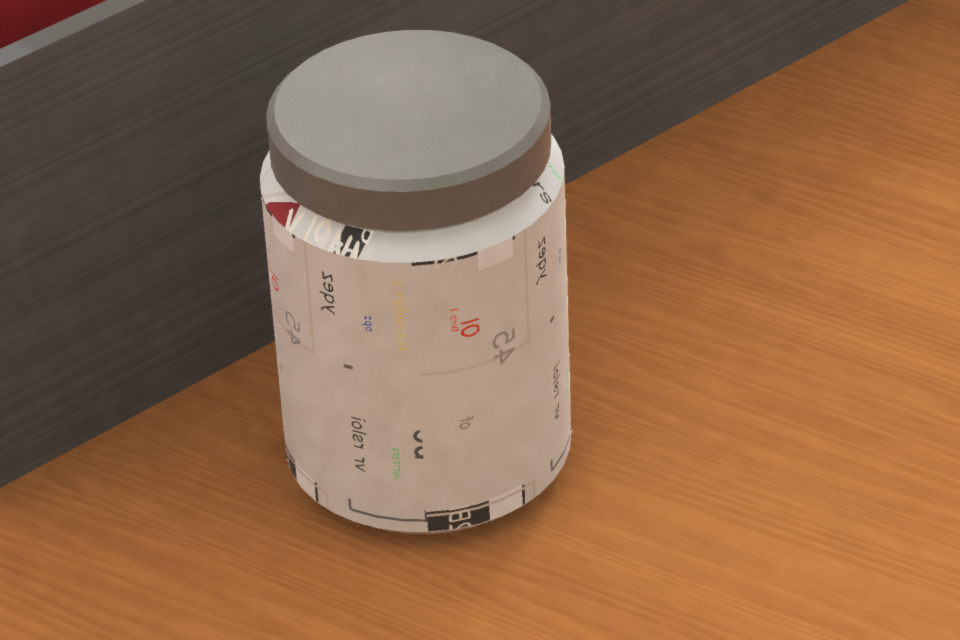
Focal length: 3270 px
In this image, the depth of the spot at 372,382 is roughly 781 mm.
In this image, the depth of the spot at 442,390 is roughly 781 mm.
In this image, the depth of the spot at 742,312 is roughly 883 mm.
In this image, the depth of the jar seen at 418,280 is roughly 760 mm.
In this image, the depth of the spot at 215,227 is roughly 845 mm.
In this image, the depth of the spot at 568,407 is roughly 822 mm.
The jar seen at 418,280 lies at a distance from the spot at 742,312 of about 149 mm.
